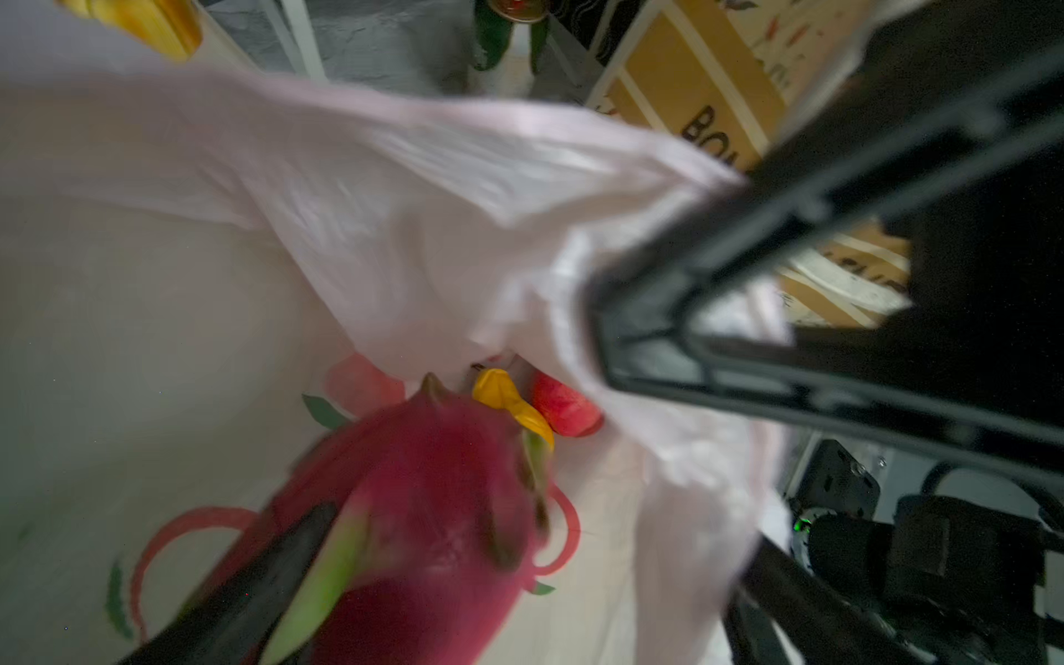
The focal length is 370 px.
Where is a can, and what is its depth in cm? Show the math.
Pixel: (511, 24)
Edges: (474, 44), (542, 50)
Size in the image = √((542 − 474)² + (50 − 44)²) = 68 px
Real size ≈ 5.8 cm
Distance from the camera = focal length × real size ÷ size in the image = 370 × 5.8 ÷ 68 = 31.6 cm
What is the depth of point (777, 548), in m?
0.073
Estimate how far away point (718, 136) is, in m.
0.277
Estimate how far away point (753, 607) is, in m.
0.079
